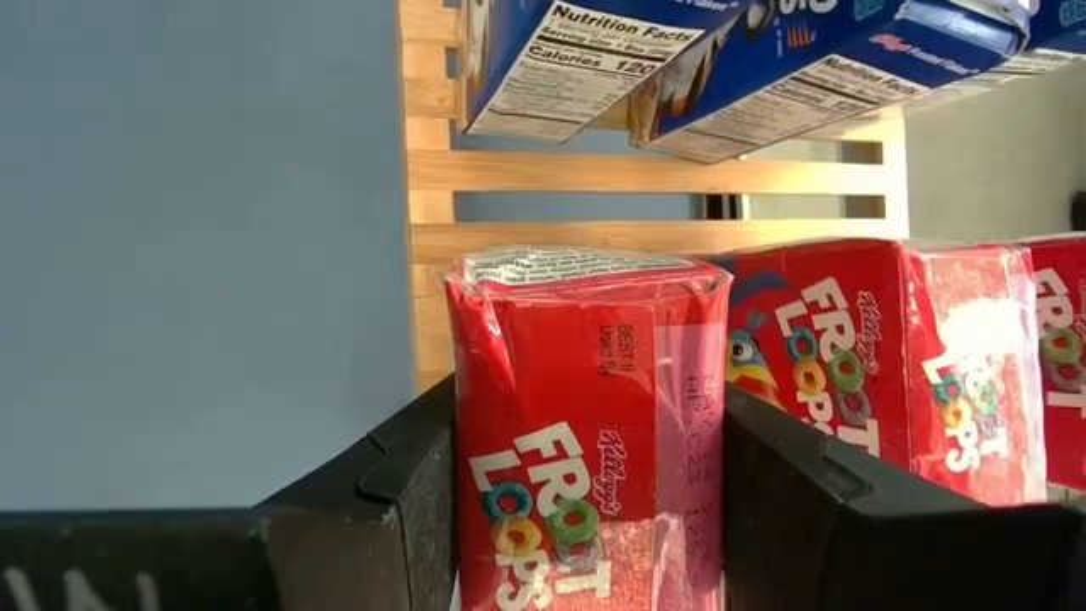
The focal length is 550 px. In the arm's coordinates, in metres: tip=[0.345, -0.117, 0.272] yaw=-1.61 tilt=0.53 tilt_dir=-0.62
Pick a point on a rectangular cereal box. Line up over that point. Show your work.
Rectangular cereal box: at (584, 423)
Spot straight below the gripper: (593, 395)
Offset right in the image ≈ -0.013 m
Offset up in the image ≈ -0.002 m
Image right, in the arm's axes = (cos(yaw), sin(yaw)) = (cos(-1.61), sin(-1.61)) = (-0.039, -0.999)
Image up, in the arm's axes = (-sin(yaw), cos(yaw)) = (0.999, -0.039)
Move = offset right × image right + offset up × image up = -0.013 × (-0.039, -0.999) + (-0.002) × (0.999, -0.039) = (-0.001, 0.013) m
Target = tip + move = (0.345, -0.117) + (-0.001, 0.013) = (0.344, -0.104) m
Length of the move = √((-0.001)² + 0.013²) = 0.013 m
Lined up already (within 0.02 m)? 0.013 < 0.02, so yes
